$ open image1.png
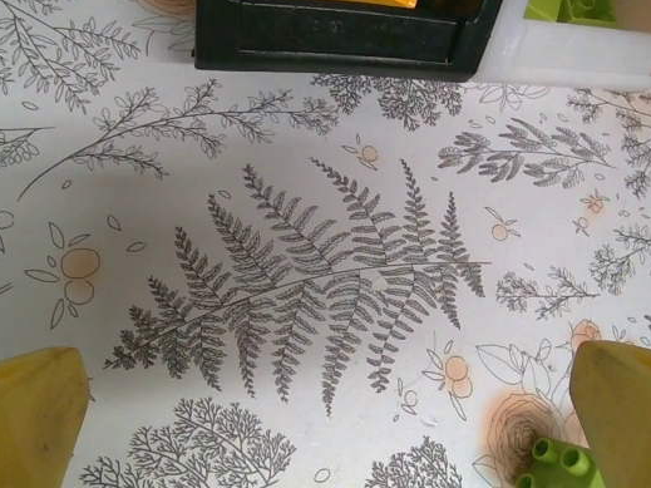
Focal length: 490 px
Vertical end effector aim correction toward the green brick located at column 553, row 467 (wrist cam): Down
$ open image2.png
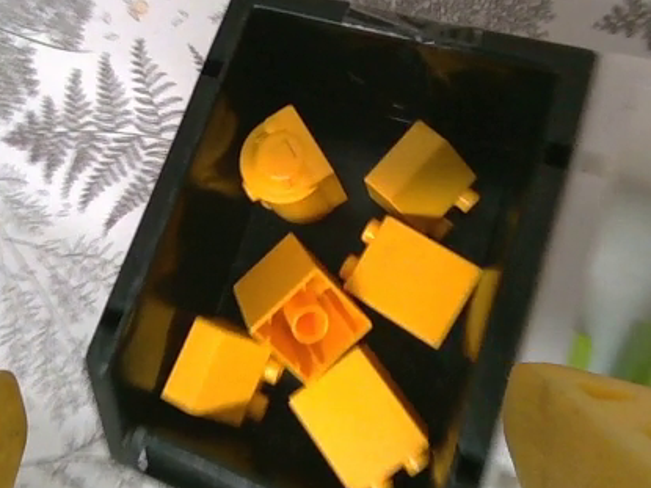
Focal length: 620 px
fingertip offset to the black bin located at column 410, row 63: 5.2 centimetres to the right, 1.4 centimetres up and 13.3 centimetres forward
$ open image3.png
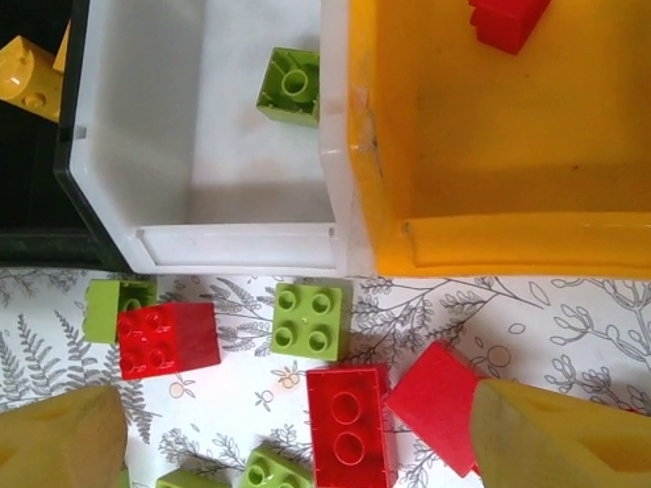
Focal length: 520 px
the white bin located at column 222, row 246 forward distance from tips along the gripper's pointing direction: 13.0 centimetres
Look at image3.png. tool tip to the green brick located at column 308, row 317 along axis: 11.7 centimetres
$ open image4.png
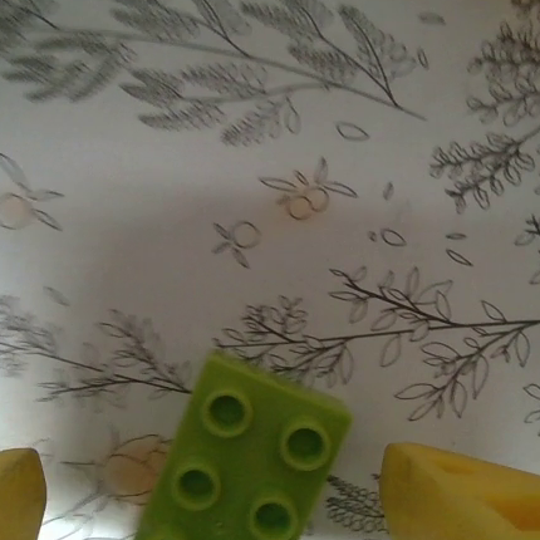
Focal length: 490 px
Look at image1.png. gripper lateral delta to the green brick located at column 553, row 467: 9.1 centimetres to the right
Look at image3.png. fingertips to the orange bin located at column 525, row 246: 12.4 centimetres
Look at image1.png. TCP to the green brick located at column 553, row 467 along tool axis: 5.5 centimetres
